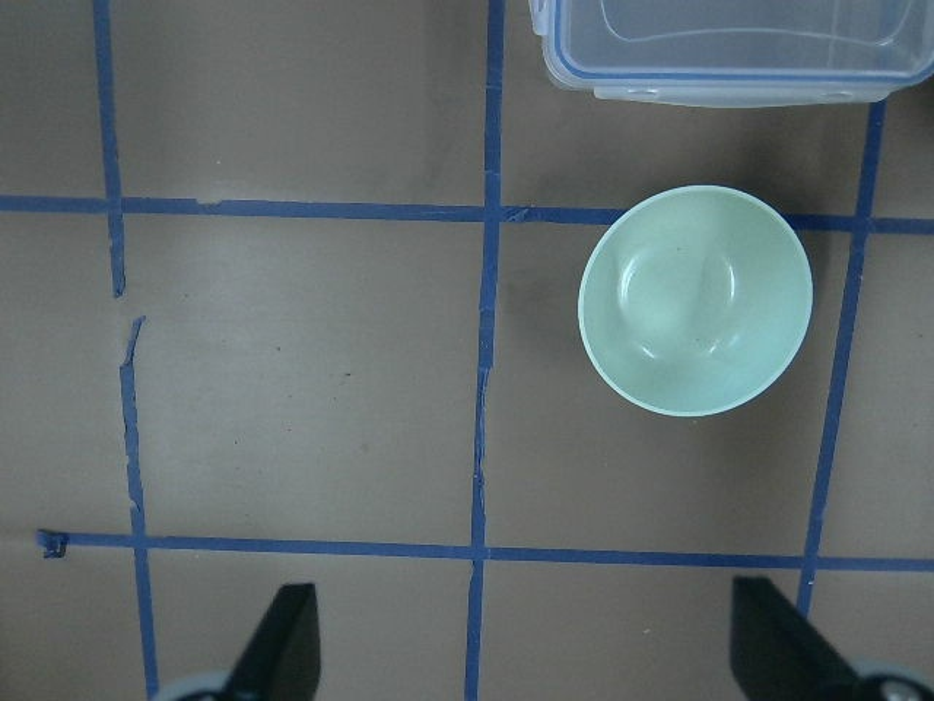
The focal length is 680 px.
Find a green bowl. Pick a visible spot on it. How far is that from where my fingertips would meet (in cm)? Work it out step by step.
Where the fingertips would meet: at (520, 597), depth: about 16.0 cm
Green bowl: at (695, 298), depth: about 44.0 cm
Ahead = object depth - fingertip depth = 44.0 - 16.0 = 28.0 cm
Right of the fingertips: about 13.5 cm
Down from the fingertips: about -9.3 cm
Distance = sqrt(ahead^2 + right^2 + down^2) = sqrt(28.0^2 + 13.5^2 + (-9.3)^2) = 32.4 cm
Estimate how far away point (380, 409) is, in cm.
46.6
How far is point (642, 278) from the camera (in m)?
0.439
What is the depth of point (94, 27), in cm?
41.7
